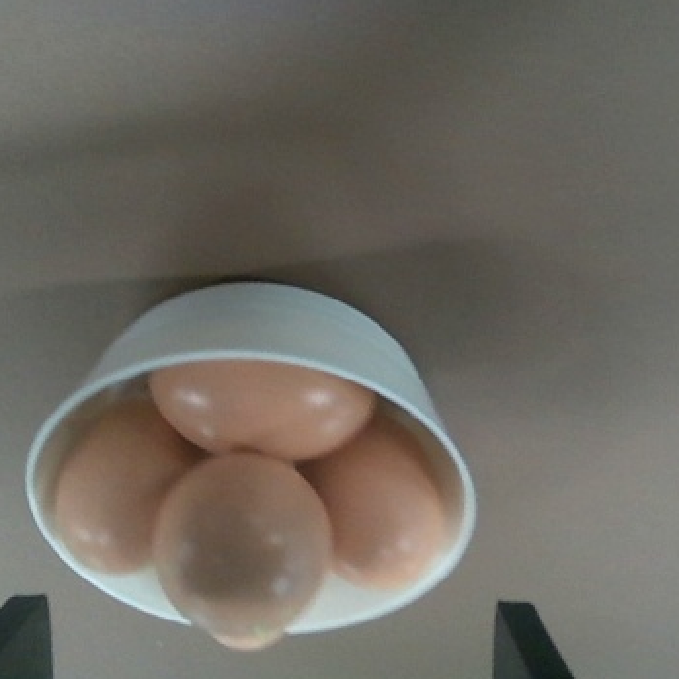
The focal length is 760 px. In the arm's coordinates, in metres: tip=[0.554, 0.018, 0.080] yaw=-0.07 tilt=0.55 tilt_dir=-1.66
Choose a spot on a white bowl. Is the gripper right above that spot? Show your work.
White bowl: pixel (248, 319)
Going straight down, the gripper lands at: (281, 567)
Error right in the picture ~ -0.008 m
Error up in the picture ~ 0.040 m
Picture right, in the arm's axes = (cos(yaw), sin(yaw)) = (cos(-0.07), sin(-0.07)) = (0.998, -0.070)
Picture up, in the arm's axes = (-sin(yaw), cos(yaw)) = (0.070, 0.998)
Move = error right * picture right + error up * picture up = -0.008 * (0.998, -0.070) + 0.040 * (0.070, 0.998) = (-0.005, 0.040) m
New position = tip + move = (0.554, 0.018) + (-0.005, 0.040) = (0.549, 0.058) m
Length of the move = sqrt((-0.005)**2 + 0.040**2) = 0.040 m
Lined up (within 0.02 m)? 0.040 >= 0.02, so no
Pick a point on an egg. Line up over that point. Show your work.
Egg: pixel (278, 408)
Going straight down, the gripper lands at: (281, 567)
Error right in the picture ~ -0.001 m
Error up in the picture ~ 0.023 m
Picture right, in the arm's axes = (cos(yaw), sin(yaw)) = (cos(-0.07), sin(-0.07)) = (0.998, -0.070)
Picture up, in the arm's axes = (-sin(yaw), cos(yaw)) = (0.070, 0.998)
Move = error right * picture right + error up * picture up = -0.001 * (0.998, -0.070) + 0.023 * (0.070, 0.998) = (0.001, 0.023) m
New position = tip + move = (0.554, 0.018) + (0.001, 0.023) = (0.555, 0.041) m
Length of the move = sqrt(0.001**2 + 0.023**2) = 0.023 m
Lined up before the move (within 0.02 m)? 0.023 >= 0.02, so no
